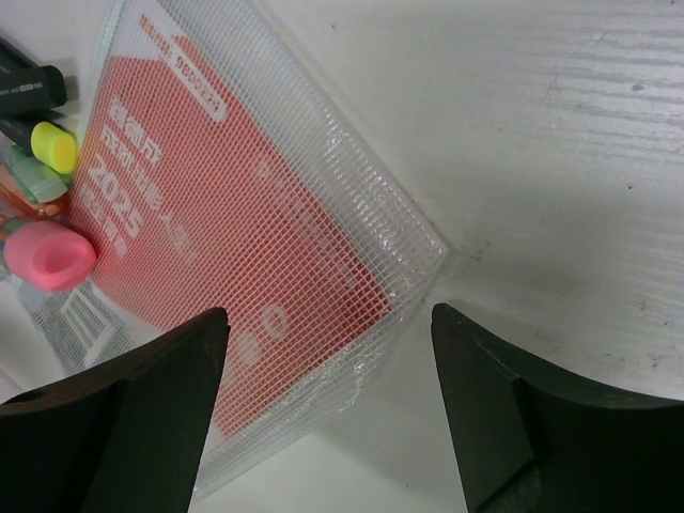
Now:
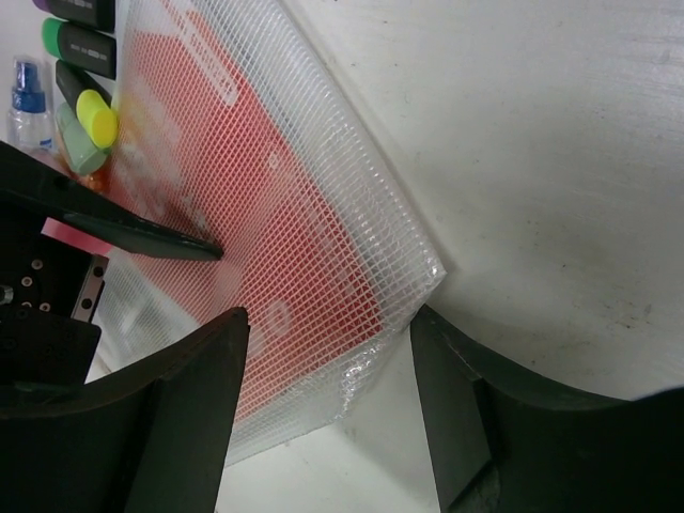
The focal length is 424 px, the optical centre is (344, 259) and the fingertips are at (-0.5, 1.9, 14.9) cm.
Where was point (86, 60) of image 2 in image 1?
[22, 99]
